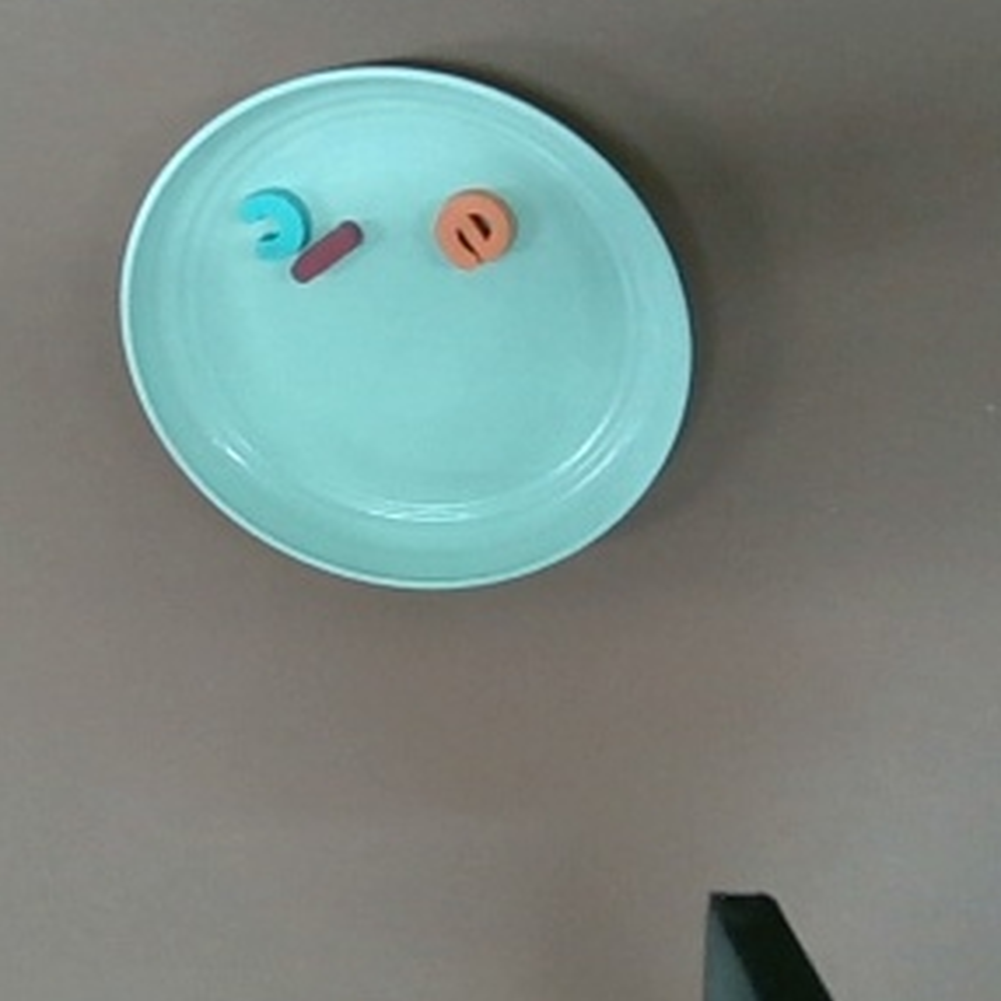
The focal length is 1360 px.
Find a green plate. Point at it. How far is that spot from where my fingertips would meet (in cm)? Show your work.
Where the fingertips would meet: pixel (310, 923), depth: about 16.4 cm
Green plate: pixel (421, 453), depth: about 50.7 cm
Ahead = object depth - fingertip depth = 50.7 - 16.4 = 34.3 cm
Right of the fingertips: about 2.0 cm
Down from the fingertips: about -4.7 cm
Total distance = sqrt(ahead^2 + right^2 + down^2) = sqrt(34.3^2 + 2.0^2 + (-4.7)^2) = 34.7 cm
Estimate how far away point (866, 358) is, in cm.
46.1
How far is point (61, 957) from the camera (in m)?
0.711
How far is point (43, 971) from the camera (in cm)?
72.1
